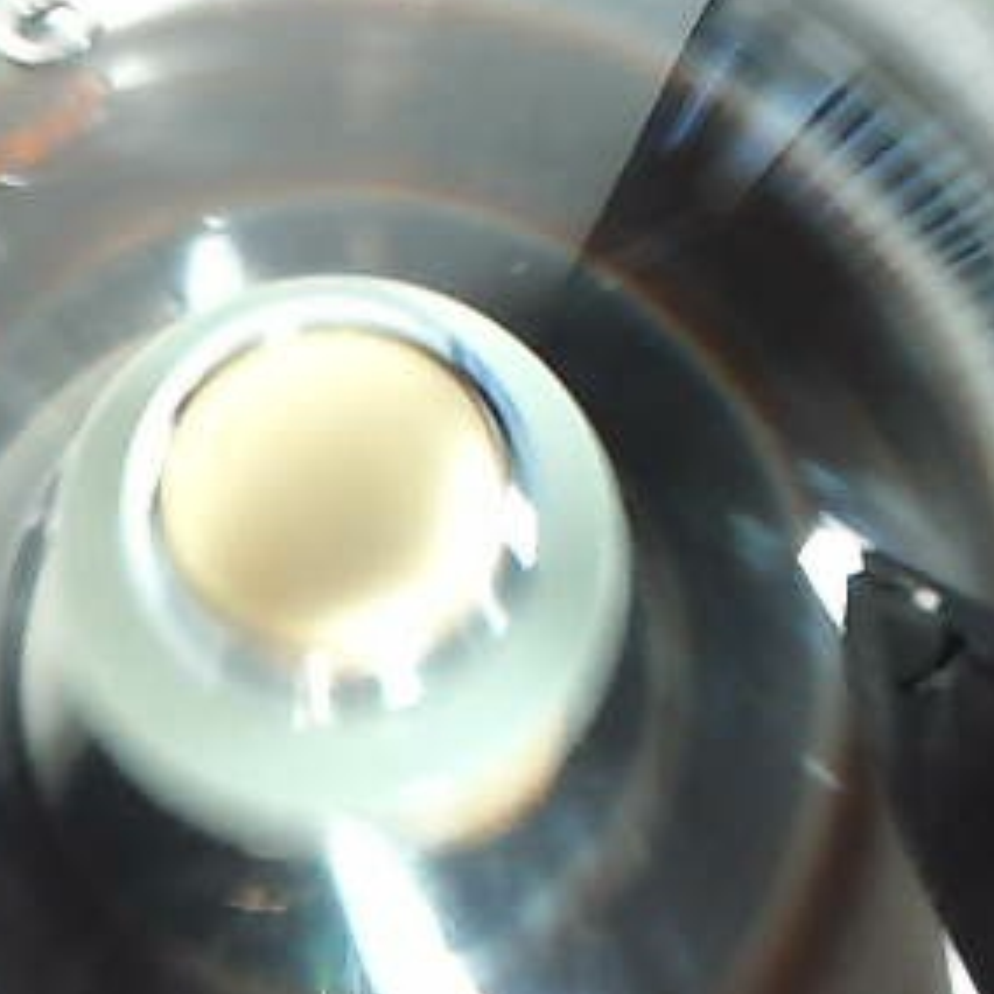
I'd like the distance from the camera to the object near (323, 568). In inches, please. 6.8 inches.
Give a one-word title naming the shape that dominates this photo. Circle
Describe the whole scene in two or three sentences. A pale, greenish-white round object with a cream-coloured circular center sits against a dark, glossy surface with faint curved rings. Bright white glare shows in several places, and a black pointed part reaches in from the right edge. The picture is rather blurry.
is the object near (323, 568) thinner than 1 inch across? No.
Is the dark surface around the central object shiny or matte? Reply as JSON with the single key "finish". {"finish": "shiny"}
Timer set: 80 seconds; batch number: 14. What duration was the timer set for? 80 seconds
